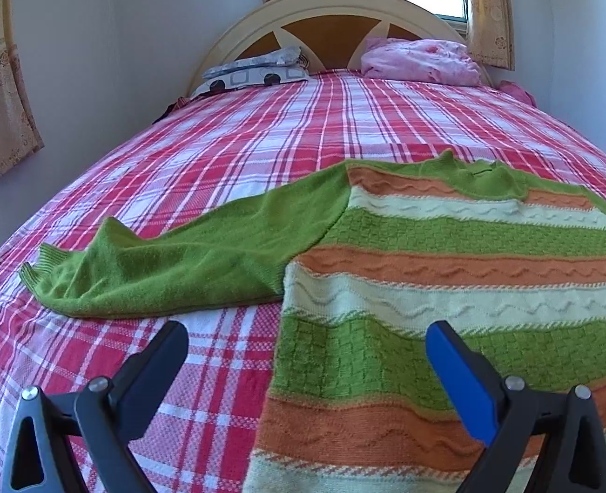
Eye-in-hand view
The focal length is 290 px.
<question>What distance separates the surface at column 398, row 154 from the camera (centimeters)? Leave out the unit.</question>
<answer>35.8</answer>
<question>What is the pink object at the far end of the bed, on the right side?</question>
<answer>It appears to be a pink pillow.</answer>
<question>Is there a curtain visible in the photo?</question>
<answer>Yes, there is.</answer>
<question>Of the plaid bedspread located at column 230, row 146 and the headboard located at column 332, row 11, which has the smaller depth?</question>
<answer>plaid bedspread</answer>
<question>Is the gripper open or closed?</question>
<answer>It is open.</answer>
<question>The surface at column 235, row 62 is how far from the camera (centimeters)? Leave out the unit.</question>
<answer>121.0</answer>
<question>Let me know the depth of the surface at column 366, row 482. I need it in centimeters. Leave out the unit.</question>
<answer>8.4</answer>
